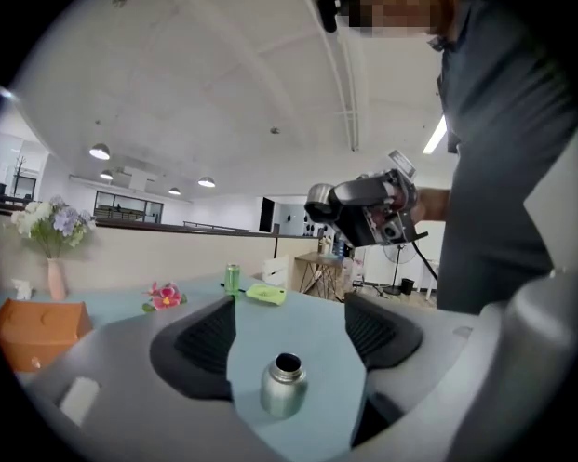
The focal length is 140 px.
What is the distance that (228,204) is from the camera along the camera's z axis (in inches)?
199.98

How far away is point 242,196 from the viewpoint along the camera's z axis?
4.93 metres

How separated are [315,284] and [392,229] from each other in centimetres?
265.4

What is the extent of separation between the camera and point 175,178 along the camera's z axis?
15.364 ft

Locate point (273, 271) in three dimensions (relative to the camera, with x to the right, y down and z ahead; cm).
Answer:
(-12.3, 31.9, 106.3)

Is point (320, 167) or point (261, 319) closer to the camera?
point (261, 319)

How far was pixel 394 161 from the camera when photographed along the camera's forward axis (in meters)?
0.19

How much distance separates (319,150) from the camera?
11.298 feet

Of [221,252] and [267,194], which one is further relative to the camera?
[267,194]

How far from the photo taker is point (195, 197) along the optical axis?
5.43m

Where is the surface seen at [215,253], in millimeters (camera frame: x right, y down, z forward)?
(-439, 134, 780)

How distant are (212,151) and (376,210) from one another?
463.9 centimetres

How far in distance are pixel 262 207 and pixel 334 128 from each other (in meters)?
3.27

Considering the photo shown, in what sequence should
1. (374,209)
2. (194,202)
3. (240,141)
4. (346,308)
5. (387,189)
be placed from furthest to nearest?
(194,202) > (240,141) > (374,209) > (387,189) > (346,308)

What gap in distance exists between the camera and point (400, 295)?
2278 mm

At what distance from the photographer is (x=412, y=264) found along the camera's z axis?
246.2cm

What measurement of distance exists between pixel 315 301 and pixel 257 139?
382.5cm
